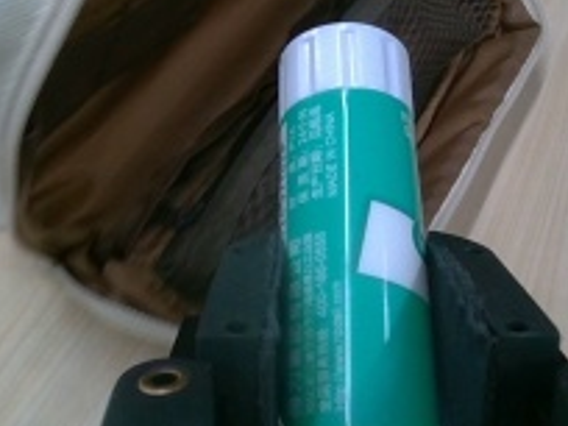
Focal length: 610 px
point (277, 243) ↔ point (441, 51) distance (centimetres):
15.4
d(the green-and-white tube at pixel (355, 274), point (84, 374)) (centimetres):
12.1
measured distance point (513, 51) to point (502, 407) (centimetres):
19.2
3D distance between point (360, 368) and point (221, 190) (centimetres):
9.2
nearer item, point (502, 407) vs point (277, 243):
point (502, 407)
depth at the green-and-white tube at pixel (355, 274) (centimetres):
9.2
